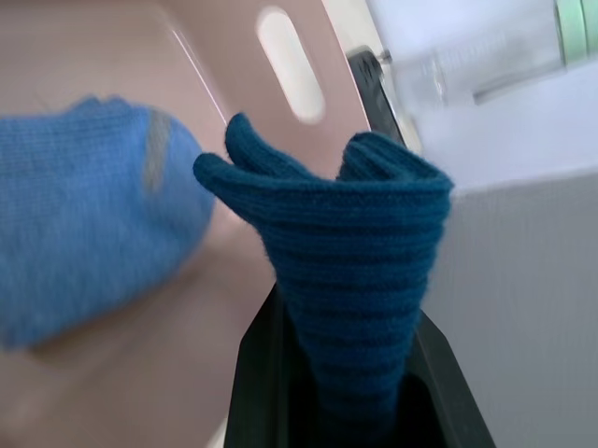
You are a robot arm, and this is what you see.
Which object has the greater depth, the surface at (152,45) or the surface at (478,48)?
the surface at (478,48)

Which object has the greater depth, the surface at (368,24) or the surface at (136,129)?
the surface at (368,24)

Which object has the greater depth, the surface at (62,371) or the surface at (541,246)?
the surface at (541,246)

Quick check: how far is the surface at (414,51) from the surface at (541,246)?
approx. 12.5 inches

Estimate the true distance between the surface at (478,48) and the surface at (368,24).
approx. 5.9 inches

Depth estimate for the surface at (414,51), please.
approx. 20.3 inches

